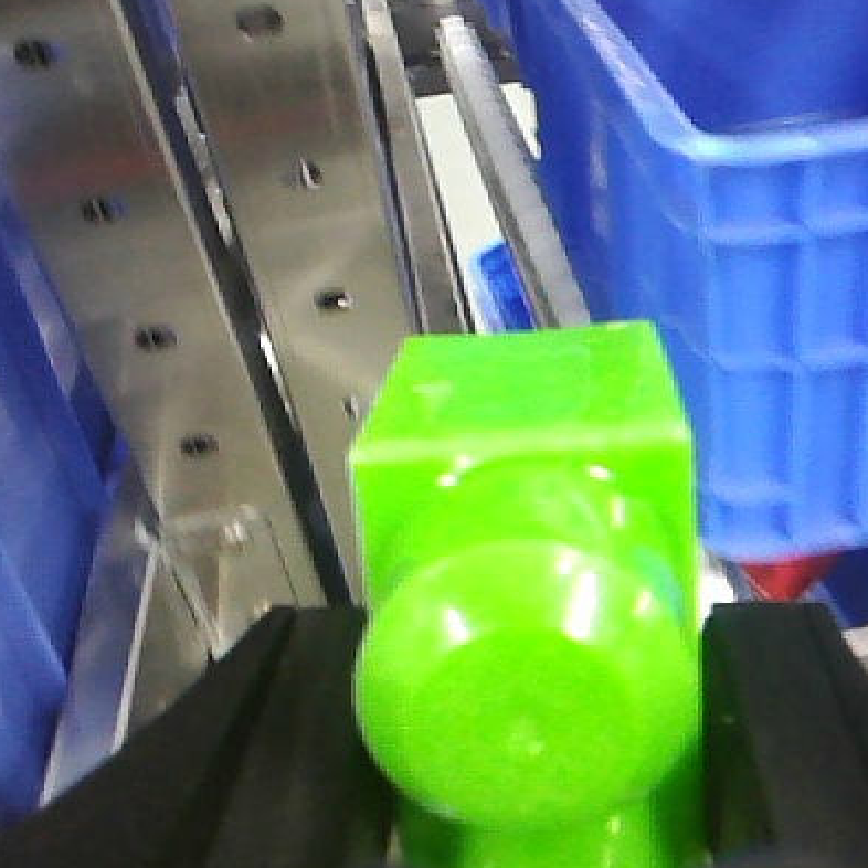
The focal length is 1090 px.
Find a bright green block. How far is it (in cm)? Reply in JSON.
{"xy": [522, 460], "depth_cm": 9.9}
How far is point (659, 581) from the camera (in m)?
0.095
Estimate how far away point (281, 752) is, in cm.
9.0
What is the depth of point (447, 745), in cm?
8.9
